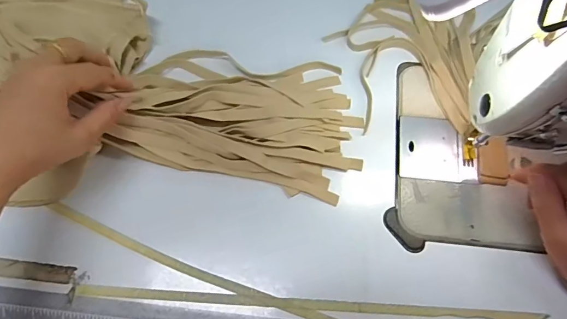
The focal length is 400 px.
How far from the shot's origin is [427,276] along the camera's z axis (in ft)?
1.112

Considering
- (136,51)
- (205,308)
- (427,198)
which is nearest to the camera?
(205,308)

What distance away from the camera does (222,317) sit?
0.327 m

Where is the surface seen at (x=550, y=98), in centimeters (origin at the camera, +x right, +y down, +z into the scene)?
(15.0, -3.5, 22.7)

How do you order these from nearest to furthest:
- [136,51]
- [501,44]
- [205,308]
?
1. [501,44]
2. [205,308]
3. [136,51]

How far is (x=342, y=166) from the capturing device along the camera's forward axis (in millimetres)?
372

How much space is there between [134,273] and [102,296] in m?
0.030

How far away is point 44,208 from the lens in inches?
14.26

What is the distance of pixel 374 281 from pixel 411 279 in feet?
0.101

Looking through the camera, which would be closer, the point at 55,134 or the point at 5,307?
the point at 55,134

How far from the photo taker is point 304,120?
378 millimetres

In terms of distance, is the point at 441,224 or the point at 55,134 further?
the point at 441,224

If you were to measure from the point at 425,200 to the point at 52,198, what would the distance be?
333mm

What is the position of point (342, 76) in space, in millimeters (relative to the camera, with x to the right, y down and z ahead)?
(61, -85, 411)

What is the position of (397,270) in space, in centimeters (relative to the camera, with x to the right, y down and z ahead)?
(9.7, 9.4, 34.0)

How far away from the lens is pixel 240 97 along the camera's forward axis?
0.379 m

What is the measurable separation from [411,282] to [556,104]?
0.179 m

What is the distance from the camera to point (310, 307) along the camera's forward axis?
32.9 centimetres

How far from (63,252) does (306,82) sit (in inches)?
10.71

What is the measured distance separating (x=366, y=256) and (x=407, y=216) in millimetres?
52

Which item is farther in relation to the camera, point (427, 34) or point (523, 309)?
point (427, 34)

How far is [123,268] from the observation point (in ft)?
1.111

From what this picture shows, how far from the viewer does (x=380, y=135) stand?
0.384 m
